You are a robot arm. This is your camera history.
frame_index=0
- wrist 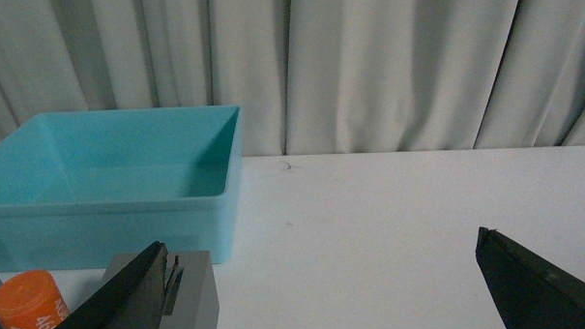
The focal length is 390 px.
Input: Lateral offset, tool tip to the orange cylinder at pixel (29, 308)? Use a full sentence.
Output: Taken left-right from the claw, the orange cylinder at pixel (29, 308) is located 20.7 cm to the left.
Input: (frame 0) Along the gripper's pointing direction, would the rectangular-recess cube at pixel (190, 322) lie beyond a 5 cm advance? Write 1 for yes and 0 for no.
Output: 1
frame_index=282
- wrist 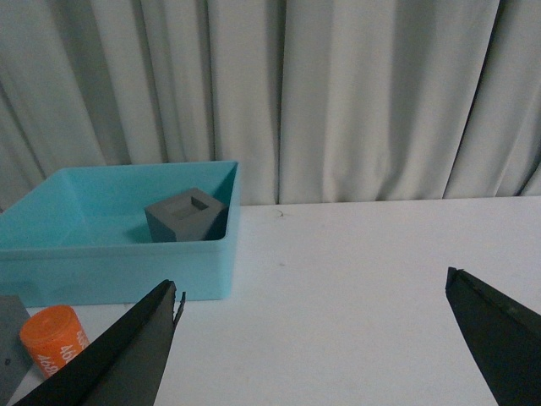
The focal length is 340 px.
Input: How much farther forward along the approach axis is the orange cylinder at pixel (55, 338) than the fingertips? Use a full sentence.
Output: Measured along the approach axis, the fingertips are short of the orange cylinder at pixel (55, 338) by 12.7 cm.
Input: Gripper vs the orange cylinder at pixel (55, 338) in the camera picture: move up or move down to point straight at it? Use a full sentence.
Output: For pointing at the orange cylinder at pixel (55, 338), the required shift in the wrist image is down.
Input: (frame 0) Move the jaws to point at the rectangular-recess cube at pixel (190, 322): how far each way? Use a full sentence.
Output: Depth aside, aligning with the rectangular-recess cube at pixel (190, 322) needs a move of 7.2 cm to the left and 18.1 cm down.
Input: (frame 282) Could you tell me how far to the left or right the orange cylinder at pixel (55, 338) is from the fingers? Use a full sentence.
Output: Compared with the fingertips, the orange cylinder at pixel (55, 338) sits off to the side by 20.6 cm to the left.
